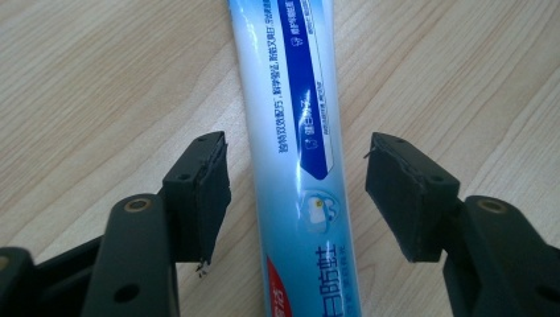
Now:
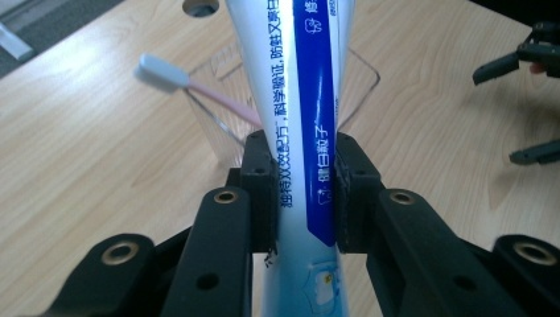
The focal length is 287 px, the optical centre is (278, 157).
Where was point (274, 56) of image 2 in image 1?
moved
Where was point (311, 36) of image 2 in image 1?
moved
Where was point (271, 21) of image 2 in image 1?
moved
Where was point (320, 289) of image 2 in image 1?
moved
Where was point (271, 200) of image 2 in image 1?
on the gripper
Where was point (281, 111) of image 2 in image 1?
moved
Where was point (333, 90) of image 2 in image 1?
moved
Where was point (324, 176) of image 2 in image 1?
moved
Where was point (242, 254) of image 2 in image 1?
on the gripper
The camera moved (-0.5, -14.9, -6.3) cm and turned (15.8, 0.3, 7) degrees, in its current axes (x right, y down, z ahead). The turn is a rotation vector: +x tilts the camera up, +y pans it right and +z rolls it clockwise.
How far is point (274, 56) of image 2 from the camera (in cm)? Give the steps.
Match in image 1: it moved, so can't triangulate
Estimated depth ~ 8.3 cm
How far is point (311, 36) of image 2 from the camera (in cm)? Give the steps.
Match in image 1: it moved, so can't triangulate
Estimated depth ~ 8.2 cm
